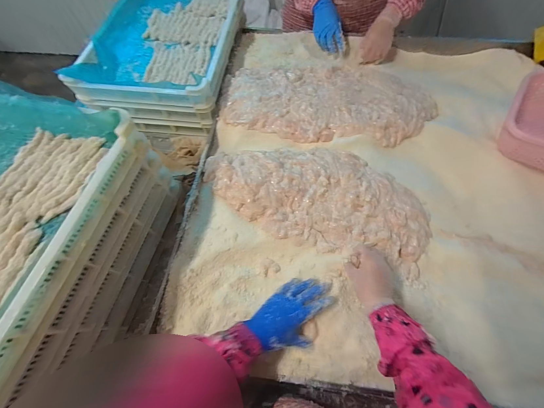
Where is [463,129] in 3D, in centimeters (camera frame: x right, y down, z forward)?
(55.5, -21.4, 71.7)

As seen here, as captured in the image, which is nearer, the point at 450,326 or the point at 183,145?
the point at 450,326

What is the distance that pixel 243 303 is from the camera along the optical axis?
1.677ft

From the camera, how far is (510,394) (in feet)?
1.38

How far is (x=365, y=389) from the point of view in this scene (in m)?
0.42

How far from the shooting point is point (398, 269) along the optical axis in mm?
541

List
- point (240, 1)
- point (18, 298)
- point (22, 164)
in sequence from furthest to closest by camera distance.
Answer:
point (240, 1), point (22, 164), point (18, 298)

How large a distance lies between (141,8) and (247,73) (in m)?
0.48

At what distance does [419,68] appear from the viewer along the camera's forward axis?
87.9cm

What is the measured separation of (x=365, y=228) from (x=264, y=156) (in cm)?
29.4

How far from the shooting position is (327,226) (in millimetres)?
552

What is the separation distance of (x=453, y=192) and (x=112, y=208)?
2.549ft

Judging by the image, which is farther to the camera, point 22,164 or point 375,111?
point 375,111

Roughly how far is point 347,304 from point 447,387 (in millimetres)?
197

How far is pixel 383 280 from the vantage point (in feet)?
1.49

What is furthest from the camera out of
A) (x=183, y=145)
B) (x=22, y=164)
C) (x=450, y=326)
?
(x=183, y=145)

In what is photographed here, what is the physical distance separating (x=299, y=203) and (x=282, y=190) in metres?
0.05

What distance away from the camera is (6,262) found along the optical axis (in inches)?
13.69

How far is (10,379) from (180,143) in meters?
0.59

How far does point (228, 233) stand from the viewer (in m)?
0.56

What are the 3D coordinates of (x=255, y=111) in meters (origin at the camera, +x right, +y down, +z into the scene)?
(-0.045, -0.256, 0.685)

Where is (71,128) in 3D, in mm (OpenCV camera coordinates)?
(-362, -137, 448)

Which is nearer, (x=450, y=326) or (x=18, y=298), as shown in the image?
(x=18, y=298)
